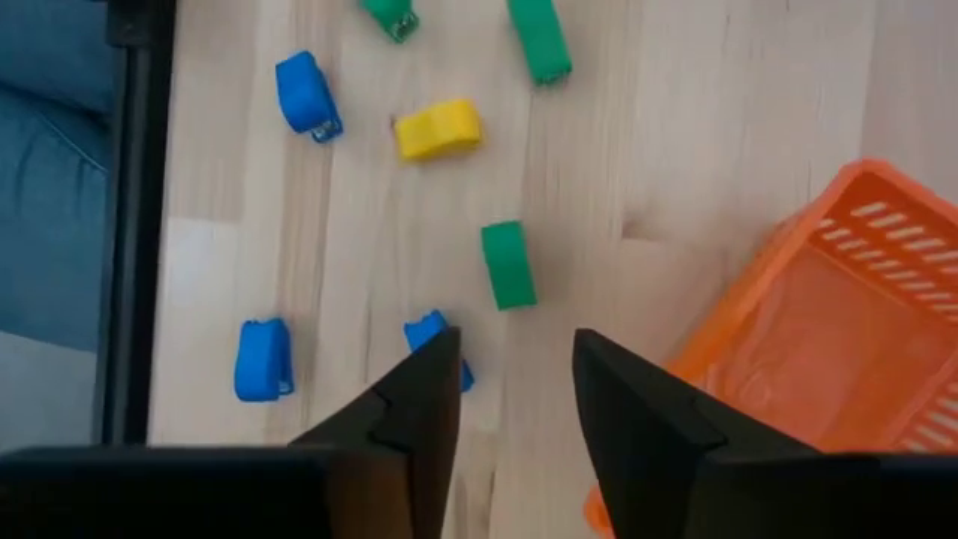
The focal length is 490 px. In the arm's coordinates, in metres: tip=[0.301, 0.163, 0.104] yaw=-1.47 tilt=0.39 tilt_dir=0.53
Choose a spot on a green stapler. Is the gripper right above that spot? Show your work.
Green stapler: at (509, 265)
Spot straight below the gripper: (542, 309)
Gap right in the picture ≈ -0.013 m
Gap up in the picture ≈ 0.020 m
Picture right, in the arm's axes = (cos(yaw), sin(yaw)) = (cos(-1.47), sin(-1.47)) = (0.101, -0.995)
Picture up, in the arm's axes = (-sin(yaw), cos(yaw)) = (0.995, 0.101)
Move = gap right * picture right + gap up * picture up = -0.013 * (0.101, -0.995) + 0.020 * (0.995, 0.101) = (0.019, 0.015) m
New position = tip + move = (0.301, 0.163) + (0.019, 0.015) = (0.320, 0.178) m
Length of the move = sqrt(0.019^2 + 0.015^2) = 0.024 m
Lined up (within 0.02 m)? 0.024 >= 0.02, so no
